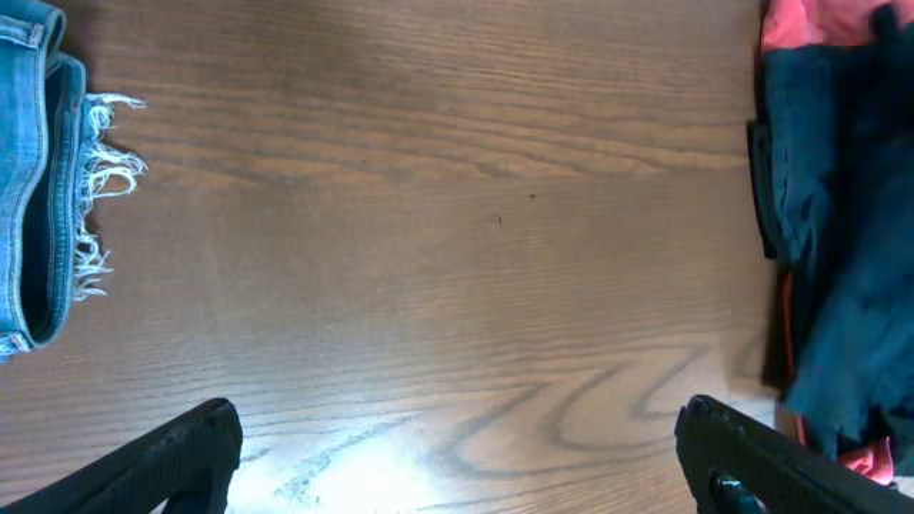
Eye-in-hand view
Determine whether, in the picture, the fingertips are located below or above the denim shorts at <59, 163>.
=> below
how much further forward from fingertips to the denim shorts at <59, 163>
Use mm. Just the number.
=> 184
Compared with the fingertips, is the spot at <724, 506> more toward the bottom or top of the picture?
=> bottom
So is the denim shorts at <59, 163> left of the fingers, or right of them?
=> left
